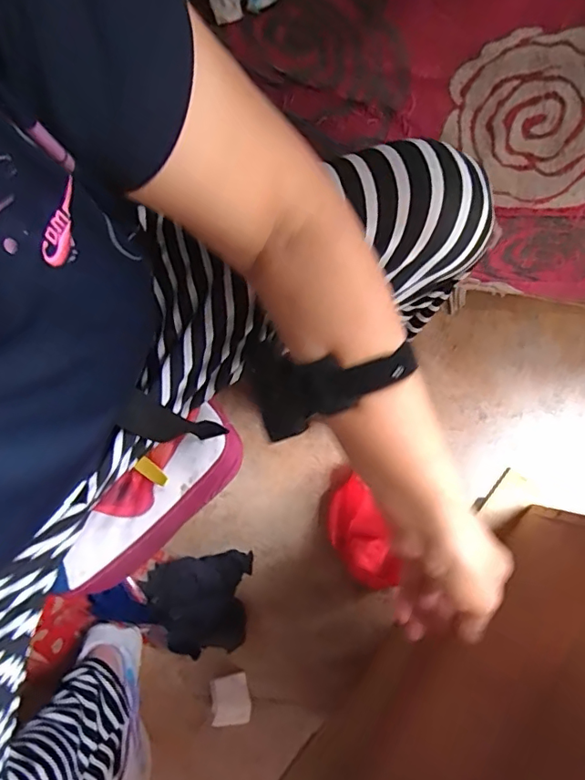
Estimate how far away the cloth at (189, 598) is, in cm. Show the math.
Edges: (251, 552), (169, 650)
True size ≈ 18.4 cm
Size in pixels = √((251 − 169)² + (650 − 552)²) = 128 px
Focal length ≈ 520 px
Depth = focal length × true size ÷ size in pixels = 520 × 18.4 ÷ 128 = 74.8 cm
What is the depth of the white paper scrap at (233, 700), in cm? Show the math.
Edges: (231, 674), (231, 726)
True size ≈ 7.3 cm
Size in pixels = 726 − 674 = 52 px
Depth = focal length × true size ÷ size in pixels = 520 × 7.3 ÷ 52 = 73.0 cm
